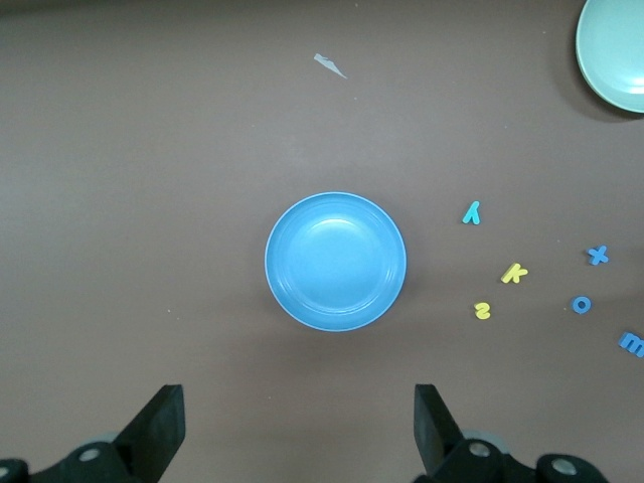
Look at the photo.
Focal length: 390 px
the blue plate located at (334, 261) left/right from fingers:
1 inch to the right
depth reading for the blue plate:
22 inches
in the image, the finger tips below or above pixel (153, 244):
below
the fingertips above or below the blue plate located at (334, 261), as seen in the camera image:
below
